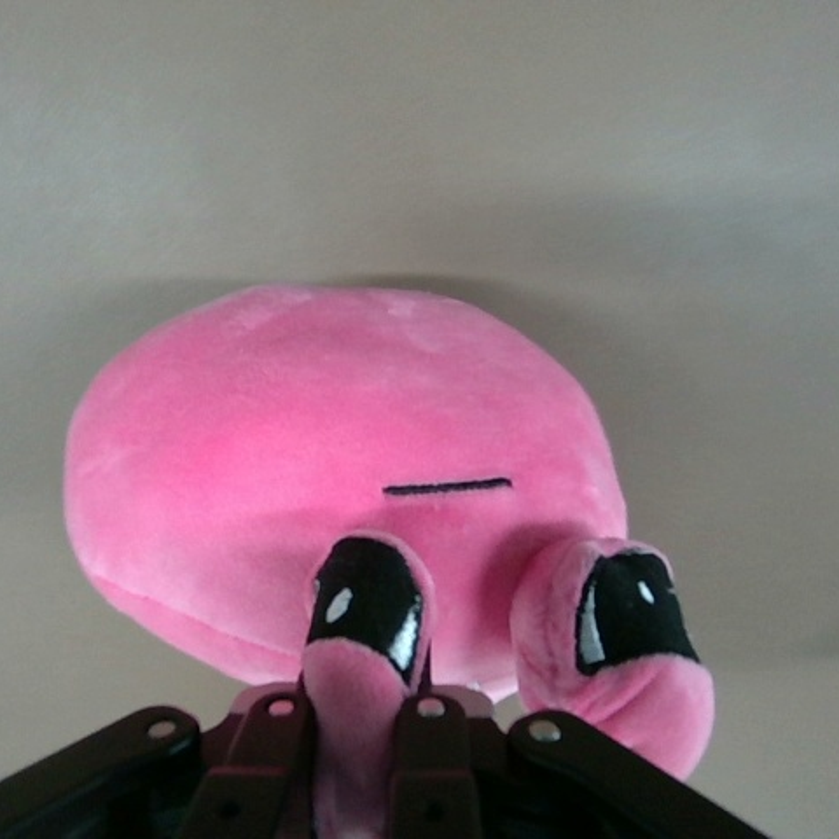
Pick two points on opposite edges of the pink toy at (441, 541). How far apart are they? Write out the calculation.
Physical size ≈ 14.8 cm
Opposite edges: (199, 657), (611, 461)
Size in the image = √((611 - 199)² + (657 - 461)²) = 456 px
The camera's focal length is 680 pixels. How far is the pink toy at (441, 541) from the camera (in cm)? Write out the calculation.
Depth = focal length × physical size / size in the image = 680 × 14.8 / 456 = 22.1 cm
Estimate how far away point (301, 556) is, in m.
0.197
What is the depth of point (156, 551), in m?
0.212
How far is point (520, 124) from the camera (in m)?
0.302
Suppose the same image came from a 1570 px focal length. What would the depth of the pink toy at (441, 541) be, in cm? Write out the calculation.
Depth = focal length × physical size / size in the image = 1570 × 14.8 / 456 = 51.0 cm
